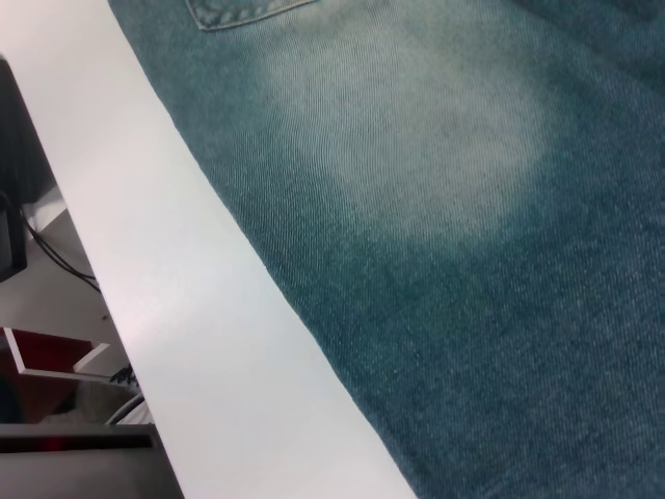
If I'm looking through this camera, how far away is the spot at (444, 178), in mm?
220 millimeters

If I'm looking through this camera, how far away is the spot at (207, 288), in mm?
264 millimeters

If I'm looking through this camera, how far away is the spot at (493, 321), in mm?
200 millimeters

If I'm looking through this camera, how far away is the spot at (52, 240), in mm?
572 millimeters

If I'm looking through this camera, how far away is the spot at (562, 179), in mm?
203 millimeters

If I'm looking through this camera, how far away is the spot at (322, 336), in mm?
225 millimeters

